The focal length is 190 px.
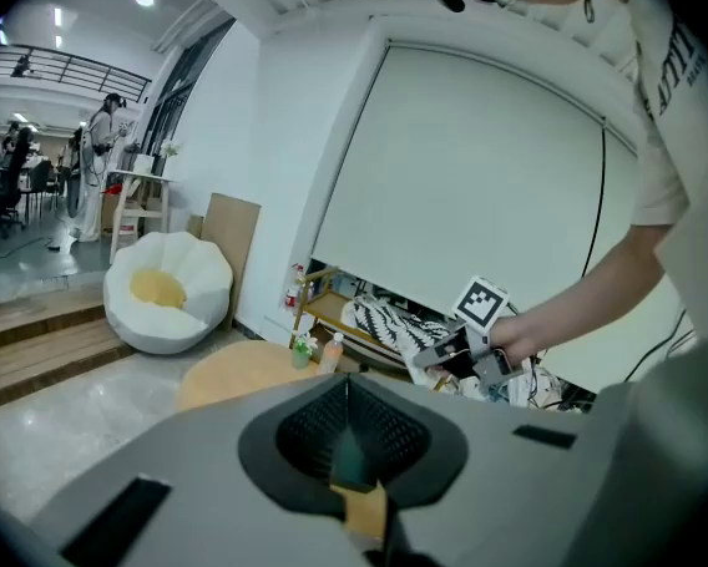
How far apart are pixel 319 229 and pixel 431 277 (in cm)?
79.7

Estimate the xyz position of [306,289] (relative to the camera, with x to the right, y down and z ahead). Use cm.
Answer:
(-20.3, 2.7, 78.2)

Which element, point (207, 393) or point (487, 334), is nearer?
point (487, 334)

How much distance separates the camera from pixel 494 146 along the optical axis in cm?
84.4

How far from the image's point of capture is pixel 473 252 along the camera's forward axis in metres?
1.004

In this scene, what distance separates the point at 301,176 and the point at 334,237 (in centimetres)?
44.1

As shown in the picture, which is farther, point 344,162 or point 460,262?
point 344,162

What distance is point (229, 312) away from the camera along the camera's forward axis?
4.280 ft

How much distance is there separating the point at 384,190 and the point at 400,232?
28.6 centimetres

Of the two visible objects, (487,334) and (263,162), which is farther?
(263,162)

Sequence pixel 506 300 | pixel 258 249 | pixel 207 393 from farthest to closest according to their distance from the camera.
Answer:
pixel 258 249, pixel 207 393, pixel 506 300

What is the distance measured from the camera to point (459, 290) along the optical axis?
41.77 inches

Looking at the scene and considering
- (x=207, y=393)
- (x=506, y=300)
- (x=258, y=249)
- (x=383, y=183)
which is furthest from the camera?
(x=258, y=249)

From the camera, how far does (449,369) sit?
311 millimetres

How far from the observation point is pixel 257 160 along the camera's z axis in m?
1.104

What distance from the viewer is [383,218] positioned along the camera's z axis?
1125 millimetres

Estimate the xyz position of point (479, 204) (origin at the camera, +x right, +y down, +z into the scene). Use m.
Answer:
(0.734, -0.459, 0.946)

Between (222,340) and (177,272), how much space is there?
61.5 cm

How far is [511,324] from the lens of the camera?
225 mm

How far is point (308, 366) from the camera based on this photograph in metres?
0.742

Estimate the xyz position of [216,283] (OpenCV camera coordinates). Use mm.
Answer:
(-941, 1, 1118)

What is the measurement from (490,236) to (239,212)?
166.5 cm

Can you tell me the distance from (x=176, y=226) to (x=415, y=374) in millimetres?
2107
